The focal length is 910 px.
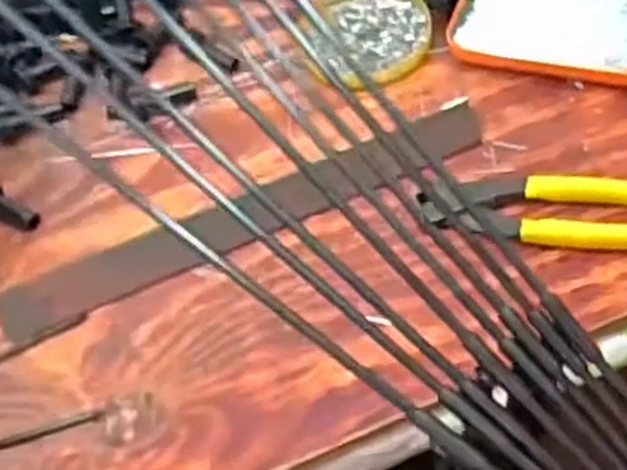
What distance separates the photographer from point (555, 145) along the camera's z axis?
52.0 centimetres

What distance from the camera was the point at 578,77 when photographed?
20.78 inches

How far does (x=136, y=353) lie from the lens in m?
0.501

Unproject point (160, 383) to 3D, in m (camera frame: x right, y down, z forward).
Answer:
(-0.070, 0.073, 0.486)

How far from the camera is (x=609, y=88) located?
0.519m

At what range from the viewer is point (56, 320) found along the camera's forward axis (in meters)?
0.518

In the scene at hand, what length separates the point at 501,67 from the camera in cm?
55.4

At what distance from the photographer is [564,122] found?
52.2 cm

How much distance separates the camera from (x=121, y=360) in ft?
1.636

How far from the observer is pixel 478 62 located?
559 mm
